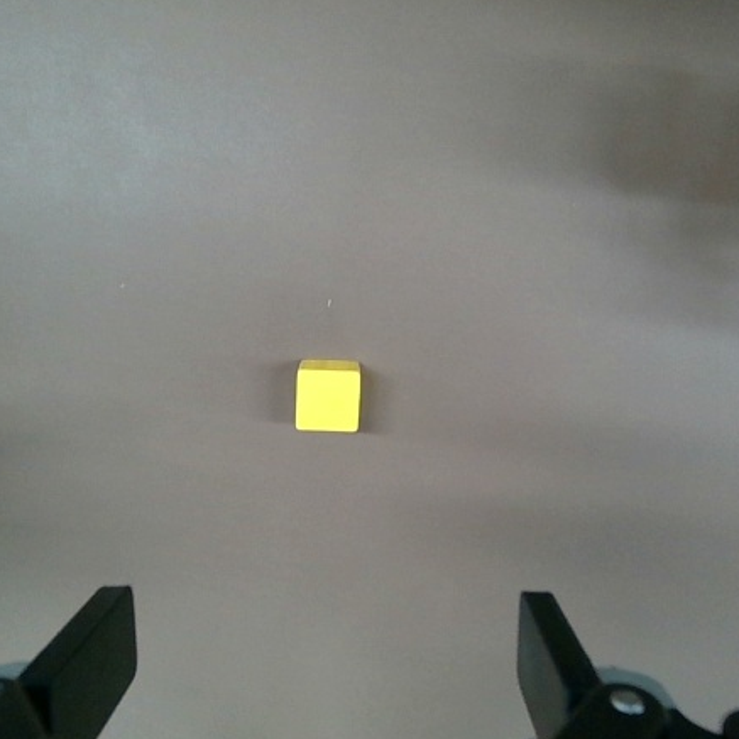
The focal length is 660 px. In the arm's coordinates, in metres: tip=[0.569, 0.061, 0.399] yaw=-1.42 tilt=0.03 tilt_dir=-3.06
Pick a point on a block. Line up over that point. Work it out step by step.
Block: pixel (328, 394)
Where the gripper would land: (359, 378)
Error right in the image ≈ -0.024 m
Error up in the image ≈ -0.013 m
Image right, in the arm's axes = (cos(yaw), sin(yaw)) = (cos(-1.42), sin(-1.42)) = (0.150, -0.989)
Image up, in the arm's axes = (-sin(yaw), cos(yaw)) = (0.989, 0.150)
Move = error right × image right + error up × image up = -0.024 × (0.150, -0.989) + (-0.013) × (0.989, 0.150) = (-0.016, 0.022) m
Goal = tip + move = (0.569, 0.061) + (-0.016, 0.022) = (0.553, 0.083) m
Distance to move = √((-0.016)² + 0.022²) = 0.027 m
Lined up to begin with (within 0.02 m)? 0.027 ≥ 0.02, so no
